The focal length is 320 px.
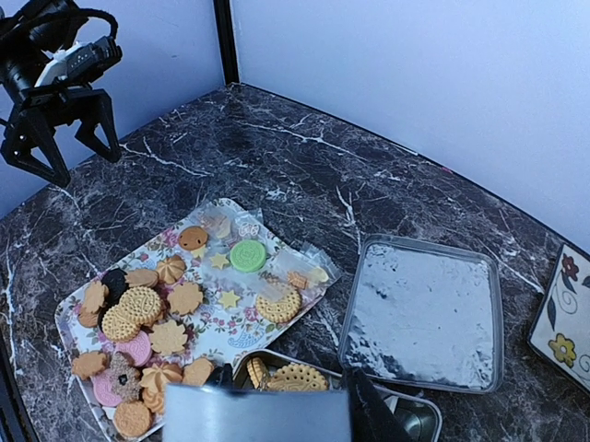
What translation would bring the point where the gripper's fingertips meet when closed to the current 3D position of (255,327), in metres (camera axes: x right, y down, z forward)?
(-0.033, 0.062, 0.232)

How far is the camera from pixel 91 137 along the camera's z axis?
1.033 feet

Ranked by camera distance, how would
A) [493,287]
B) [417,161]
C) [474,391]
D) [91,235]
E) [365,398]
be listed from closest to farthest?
[365,398] → [474,391] → [493,287] → [91,235] → [417,161]

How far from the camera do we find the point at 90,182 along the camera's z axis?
0.519 metres

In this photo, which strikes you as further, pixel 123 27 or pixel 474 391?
pixel 123 27

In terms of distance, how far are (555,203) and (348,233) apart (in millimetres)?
365

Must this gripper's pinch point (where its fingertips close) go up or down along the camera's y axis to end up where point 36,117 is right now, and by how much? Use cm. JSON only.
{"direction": "up", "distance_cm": 14.5}

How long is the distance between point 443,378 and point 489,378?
57 mm

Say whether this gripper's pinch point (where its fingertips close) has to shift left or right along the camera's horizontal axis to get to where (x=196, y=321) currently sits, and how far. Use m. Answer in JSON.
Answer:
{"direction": "left", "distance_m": 0.099}

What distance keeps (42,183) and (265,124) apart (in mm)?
512

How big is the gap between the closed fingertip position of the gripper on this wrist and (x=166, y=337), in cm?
25.0

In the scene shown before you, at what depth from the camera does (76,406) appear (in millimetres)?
256

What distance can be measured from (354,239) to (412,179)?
167 mm

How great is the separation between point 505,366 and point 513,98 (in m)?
0.374

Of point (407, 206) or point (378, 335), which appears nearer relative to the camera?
point (378, 335)

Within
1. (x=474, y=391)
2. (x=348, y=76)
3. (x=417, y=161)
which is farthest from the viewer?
(x=348, y=76)

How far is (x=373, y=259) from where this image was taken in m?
0.380

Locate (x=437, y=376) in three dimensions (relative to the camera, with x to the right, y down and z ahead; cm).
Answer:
(15.6, 16.0, 27.5)

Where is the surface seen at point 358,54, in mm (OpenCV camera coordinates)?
(134, -311, 522)

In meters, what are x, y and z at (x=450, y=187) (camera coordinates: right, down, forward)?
(0.268, -0.056, 0.467)

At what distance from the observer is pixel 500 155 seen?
1.416ft

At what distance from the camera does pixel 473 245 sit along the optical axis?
38.6cm

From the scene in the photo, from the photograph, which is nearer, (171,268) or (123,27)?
(171,268)

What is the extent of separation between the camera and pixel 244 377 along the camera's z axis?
0.866 ft

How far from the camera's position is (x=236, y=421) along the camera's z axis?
6.9 centimetres

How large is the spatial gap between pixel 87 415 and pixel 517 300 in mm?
531

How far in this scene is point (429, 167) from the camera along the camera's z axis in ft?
1.650
